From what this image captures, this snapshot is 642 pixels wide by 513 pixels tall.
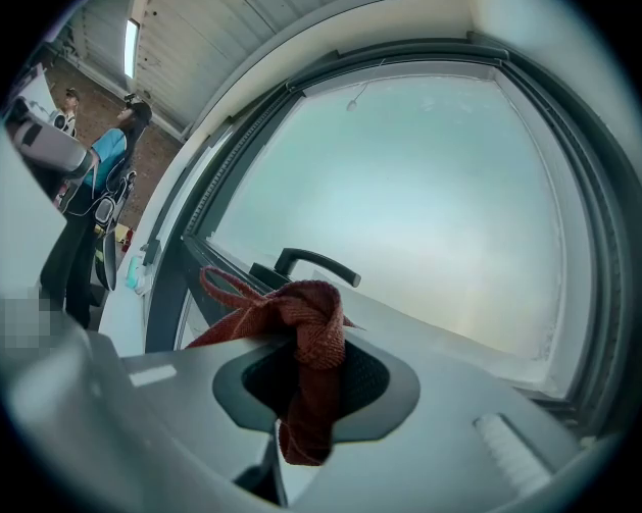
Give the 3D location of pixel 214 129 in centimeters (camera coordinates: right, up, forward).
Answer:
(-175.1, 209.1, 177.7)

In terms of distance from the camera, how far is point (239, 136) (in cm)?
43.2

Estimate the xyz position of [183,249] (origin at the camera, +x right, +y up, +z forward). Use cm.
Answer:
(-42.1, 2.0, 37.8)

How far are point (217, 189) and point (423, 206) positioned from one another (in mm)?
547

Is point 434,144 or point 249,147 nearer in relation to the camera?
point 434,144

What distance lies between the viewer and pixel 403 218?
186 mm

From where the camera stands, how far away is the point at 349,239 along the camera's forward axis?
0.215m

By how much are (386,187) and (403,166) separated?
0.165 ft

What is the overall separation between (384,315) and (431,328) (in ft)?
0.177

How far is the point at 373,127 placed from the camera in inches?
10.48

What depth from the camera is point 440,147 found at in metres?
0.185

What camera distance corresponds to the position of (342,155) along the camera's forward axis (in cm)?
27.9

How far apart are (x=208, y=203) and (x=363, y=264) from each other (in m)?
0.497

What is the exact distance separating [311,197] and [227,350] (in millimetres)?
268

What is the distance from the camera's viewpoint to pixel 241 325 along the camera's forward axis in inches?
3.46

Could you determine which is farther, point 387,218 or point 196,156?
point 196,156

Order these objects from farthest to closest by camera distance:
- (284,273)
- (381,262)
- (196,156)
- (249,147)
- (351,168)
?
(196,156)
(249,147)
(351,168)
(284,273)
(381,262)

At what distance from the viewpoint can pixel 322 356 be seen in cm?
7.6

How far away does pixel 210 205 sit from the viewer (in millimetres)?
415

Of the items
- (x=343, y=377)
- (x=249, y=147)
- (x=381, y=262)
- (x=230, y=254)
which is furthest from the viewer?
(x=249, y=147)

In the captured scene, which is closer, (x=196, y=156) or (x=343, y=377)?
(x=343, y=377)

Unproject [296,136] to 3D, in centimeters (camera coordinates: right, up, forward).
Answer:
(-7.7, 37.8, 40.7)

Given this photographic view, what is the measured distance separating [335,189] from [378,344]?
0.807 ft
